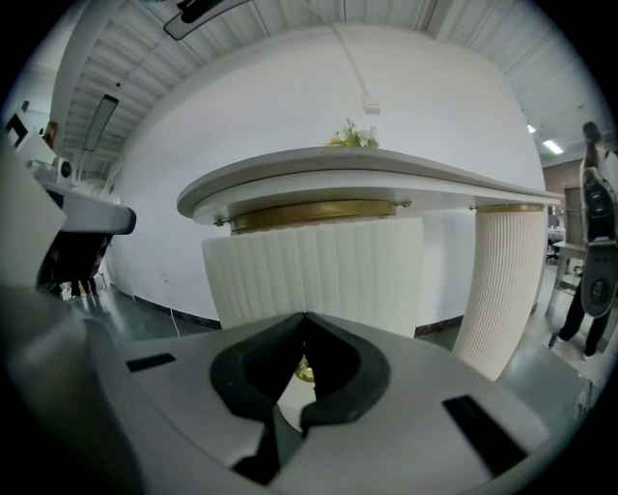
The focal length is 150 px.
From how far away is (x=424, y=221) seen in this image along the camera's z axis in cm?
62.5

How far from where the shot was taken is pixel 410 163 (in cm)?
10.4

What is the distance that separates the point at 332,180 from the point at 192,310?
1419 mm

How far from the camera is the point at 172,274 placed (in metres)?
0.95

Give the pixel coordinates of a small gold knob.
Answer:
(304,370)

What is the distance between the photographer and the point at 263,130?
0.70 meters

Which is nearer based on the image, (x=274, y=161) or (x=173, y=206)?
(x=274, y=161)

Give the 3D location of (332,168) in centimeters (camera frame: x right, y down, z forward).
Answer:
(2.0, -6.1, 10.9)

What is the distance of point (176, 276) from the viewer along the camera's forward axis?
37.36 inches

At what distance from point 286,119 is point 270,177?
862 millimetres

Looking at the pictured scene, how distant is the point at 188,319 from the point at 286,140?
1.55m

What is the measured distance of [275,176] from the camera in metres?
0.11

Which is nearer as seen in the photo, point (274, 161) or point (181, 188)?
point (274, 161)

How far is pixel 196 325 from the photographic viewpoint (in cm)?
93.6

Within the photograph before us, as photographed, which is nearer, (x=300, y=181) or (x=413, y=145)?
(x=300, y=181)

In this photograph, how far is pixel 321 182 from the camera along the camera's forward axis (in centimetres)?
11.4

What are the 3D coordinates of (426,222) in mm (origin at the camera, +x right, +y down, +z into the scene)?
(610, -109, 624)

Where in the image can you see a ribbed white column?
(502, 281)

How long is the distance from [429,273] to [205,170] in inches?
59.16
